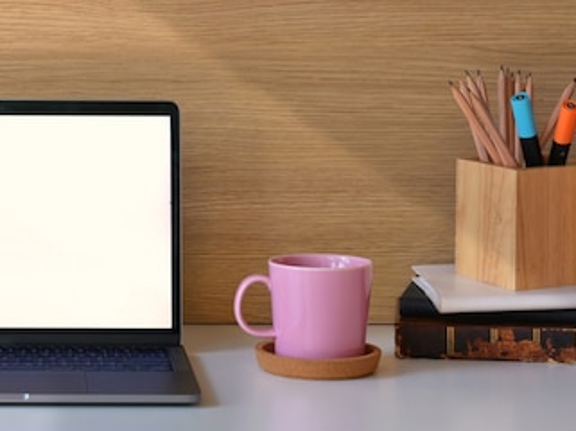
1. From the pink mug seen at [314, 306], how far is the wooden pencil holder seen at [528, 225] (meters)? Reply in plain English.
Roughly 0.21 m.
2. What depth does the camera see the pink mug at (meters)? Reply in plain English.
Estimated at 1.70 m.
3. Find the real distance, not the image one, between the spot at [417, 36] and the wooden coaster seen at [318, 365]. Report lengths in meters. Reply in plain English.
About 0.36 m, straight-line.
